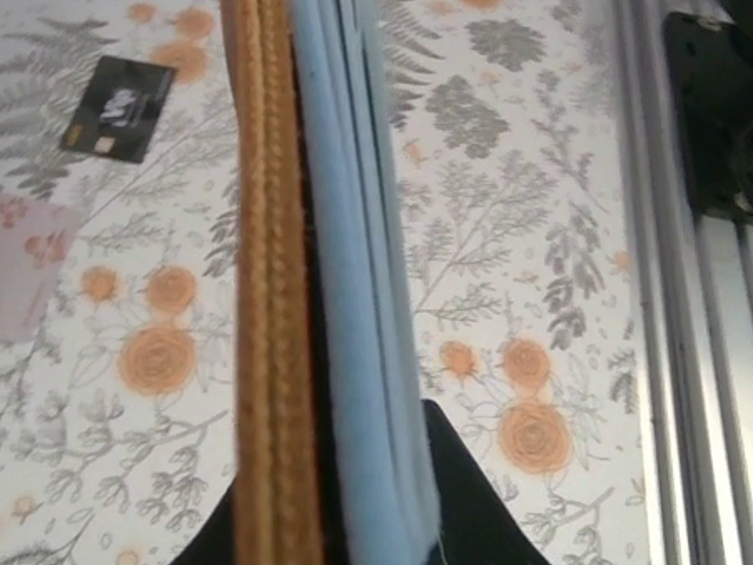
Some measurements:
Is the black card at x=119, y=111 closest to the left or right edge of the photo?
[A] left
[B] right
A
Would a small rightward shift of the gripper, as seen by the wrist camera, take it toward or away from the pale pink card at x=7, y=268?
[A] toward
[B] away from
B
